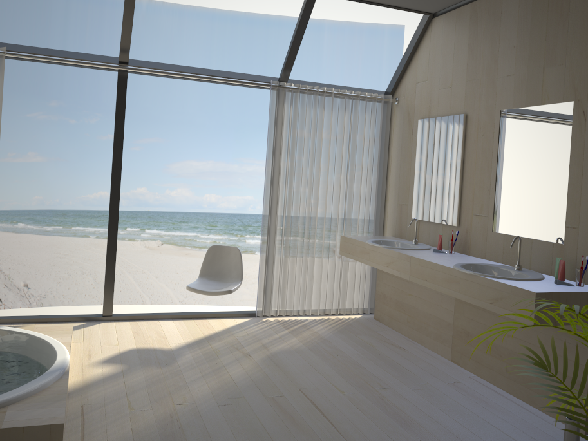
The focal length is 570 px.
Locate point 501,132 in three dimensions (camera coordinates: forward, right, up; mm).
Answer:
(3971, 1463, 622)

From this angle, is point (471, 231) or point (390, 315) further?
point (390, 315)

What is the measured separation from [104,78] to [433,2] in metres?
11.4

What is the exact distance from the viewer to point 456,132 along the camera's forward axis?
4.42 m

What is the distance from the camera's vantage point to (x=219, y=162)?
1507 cm

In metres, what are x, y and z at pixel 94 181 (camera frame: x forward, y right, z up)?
(14.30, -4.98, 0.99)

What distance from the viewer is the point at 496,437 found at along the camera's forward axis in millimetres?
3042

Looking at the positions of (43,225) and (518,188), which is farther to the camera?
(43,225)

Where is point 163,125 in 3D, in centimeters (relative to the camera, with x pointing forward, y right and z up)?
(1468, -337, 246)

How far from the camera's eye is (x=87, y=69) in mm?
13948

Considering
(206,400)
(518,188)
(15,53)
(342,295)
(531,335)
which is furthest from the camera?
(342,295)

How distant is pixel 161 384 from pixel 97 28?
41.4 ft

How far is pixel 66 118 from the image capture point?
13.9 meters

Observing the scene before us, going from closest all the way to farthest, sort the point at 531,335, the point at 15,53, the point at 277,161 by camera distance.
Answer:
the point at 531,335 → the point at 15,53 → the point at 277,161

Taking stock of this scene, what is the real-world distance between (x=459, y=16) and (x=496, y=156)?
4.14ft

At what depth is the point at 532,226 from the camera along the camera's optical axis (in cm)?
369

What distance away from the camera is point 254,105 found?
15.1 m

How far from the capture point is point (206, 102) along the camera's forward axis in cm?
1486

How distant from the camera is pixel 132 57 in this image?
1430 centimetres

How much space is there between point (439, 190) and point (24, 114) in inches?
466

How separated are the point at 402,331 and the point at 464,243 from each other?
1024 mm

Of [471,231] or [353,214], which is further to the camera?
[353,214]

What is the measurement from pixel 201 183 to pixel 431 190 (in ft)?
35.9
